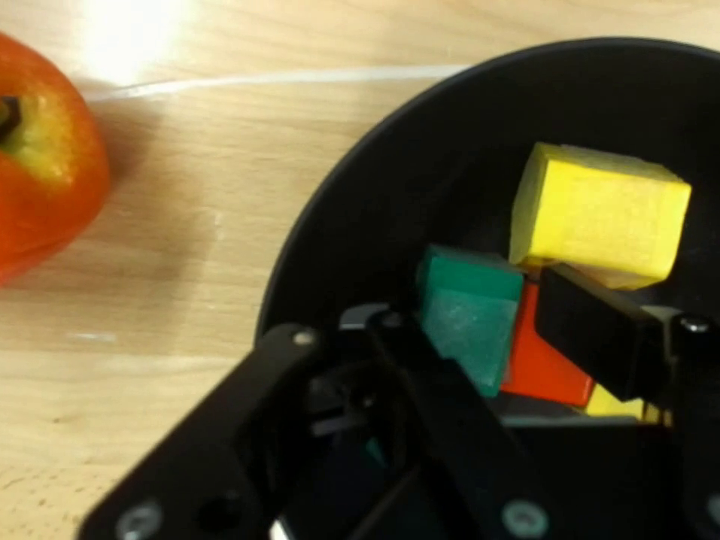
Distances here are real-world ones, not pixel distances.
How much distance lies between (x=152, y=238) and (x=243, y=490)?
13.9cm

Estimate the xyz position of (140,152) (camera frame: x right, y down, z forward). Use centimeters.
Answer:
(-7.6, -4.1, 19.7)

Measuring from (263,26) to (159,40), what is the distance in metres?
0.04

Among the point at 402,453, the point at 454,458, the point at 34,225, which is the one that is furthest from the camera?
the point at 34,225

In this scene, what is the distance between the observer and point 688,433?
7.9 cm

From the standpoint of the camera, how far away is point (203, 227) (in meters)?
0.20

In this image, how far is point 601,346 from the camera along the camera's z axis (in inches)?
5.26

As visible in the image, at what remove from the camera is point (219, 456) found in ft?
0.28

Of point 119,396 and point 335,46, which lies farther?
point 119,396

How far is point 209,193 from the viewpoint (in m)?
0.20

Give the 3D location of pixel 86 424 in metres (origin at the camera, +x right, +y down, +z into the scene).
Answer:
(-0.100, 0.057, 0.211)

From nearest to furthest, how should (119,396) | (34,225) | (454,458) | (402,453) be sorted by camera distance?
(454,458)
(402,453)
(34,225)
(119,396)

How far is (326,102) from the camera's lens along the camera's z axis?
0.19 m

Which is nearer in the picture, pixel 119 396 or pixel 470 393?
pixel 470 393

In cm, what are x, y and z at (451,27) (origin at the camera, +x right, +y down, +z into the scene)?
(3.1, -8.1, 18.3)

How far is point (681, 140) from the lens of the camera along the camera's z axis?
152 millimetres

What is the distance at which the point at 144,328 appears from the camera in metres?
0.20

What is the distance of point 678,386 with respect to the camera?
92 mm

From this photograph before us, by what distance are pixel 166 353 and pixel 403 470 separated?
143 mm

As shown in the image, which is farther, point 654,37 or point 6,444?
point 6,444

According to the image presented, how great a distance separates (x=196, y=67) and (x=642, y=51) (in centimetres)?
13.9

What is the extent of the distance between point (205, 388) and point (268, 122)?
0.322ft

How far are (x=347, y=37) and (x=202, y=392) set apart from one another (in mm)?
136
